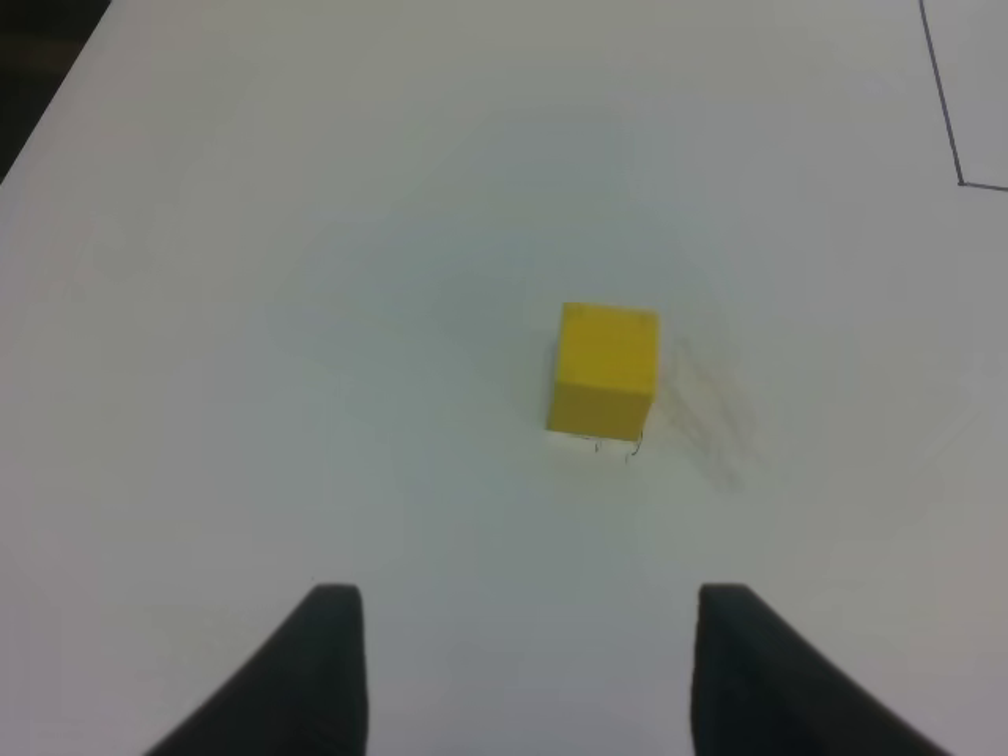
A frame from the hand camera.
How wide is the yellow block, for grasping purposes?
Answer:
Approximately 3.2 cm
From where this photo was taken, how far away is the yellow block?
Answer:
Approximately 31.2 cm
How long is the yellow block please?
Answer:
Approximately 4.6 cm
